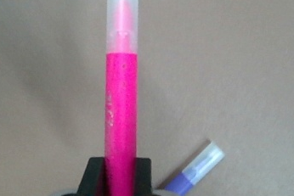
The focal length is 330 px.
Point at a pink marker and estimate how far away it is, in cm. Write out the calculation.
Location: (121, 114)
Endpoints: (105, 121), (137, 122)
Apparent size = √((137 − 105)² + (122 − 121)²) = 32 px
True size ≈ 1.5 cm
Distance = focal length × true size / apparent size = 330 × 1.5 / 32 = 15.5 cm
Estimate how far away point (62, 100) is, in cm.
26.9
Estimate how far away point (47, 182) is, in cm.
26.8
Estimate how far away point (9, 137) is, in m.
0.267
